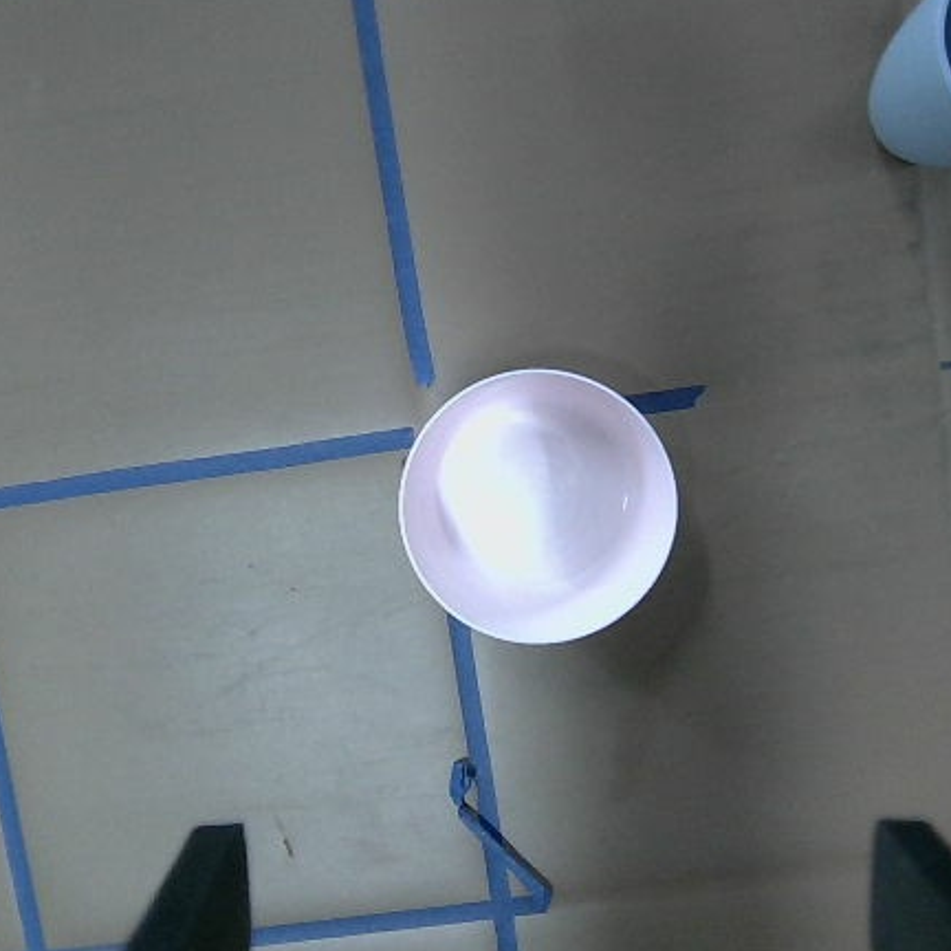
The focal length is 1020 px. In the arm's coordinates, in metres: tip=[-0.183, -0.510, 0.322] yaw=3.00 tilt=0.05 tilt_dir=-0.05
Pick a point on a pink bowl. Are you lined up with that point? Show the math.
Pink bowl: pixel (538, 505)
Where the gripper would land: (545, 513)
Gap right in the picture ~ -0.004 m
Gap up in the picture ~ 0.004 m
Picture right, in the arm's axes = (cos(yaw), sin(yaw)) = (cos(3.00), sin(3.00)) = (-0.990, 0.141)
Picture up, in the arm's axes = (-sin(yaw), cos(yaw)) = (-0.141, -0.990)
Move = gap right * picture right + gap up * picture up = -0.004 * (-0.990, 0.141) + 0.004 * (-0.141, -0.990) = (0.003, -0.005) m
Goal = tip + move = (-0.183, -0.510) + (0.003, -0.005) = (-0.180, -0.515) m
Length of the move = sqrt(0.003**2 + (-0.005)**2) = 0.006 m
Lined up (within 0.02 m)? 0.006 < 0.02, so yes
